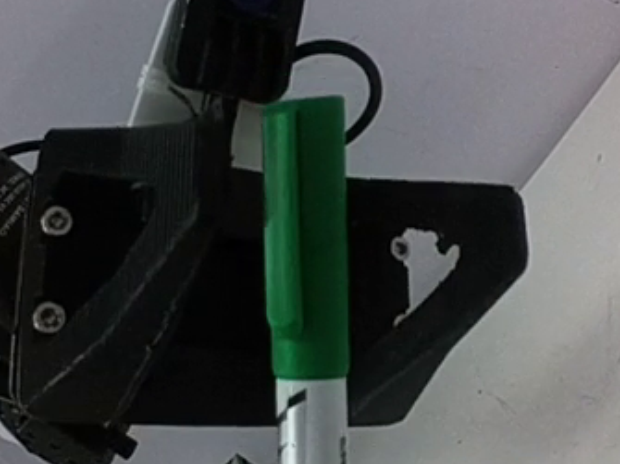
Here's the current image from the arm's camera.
How much is the distance from the spot at [67, 256] to the spot at [533, 60] (centimetres)? Number only.
Answer: 69.9
In three-dimensional space, how far apart are the spot at [267, 50] and the spot at [148, 403] (centimetres)? Number only.
Answer: 10.3
Compute the norm of the vector from the spot at [289, 150] to the spot at [12, 85]. (Unit: centimetres) Number only.
Answer: 59.6
Is it the case that the spot at [148, 403] lies farther from the camera than the spot at [533, 60]?
Answer: Nope.
does the spot at [289, 150] sit closer to the lens than the spot at [63, 67] does
Answer: Yep.
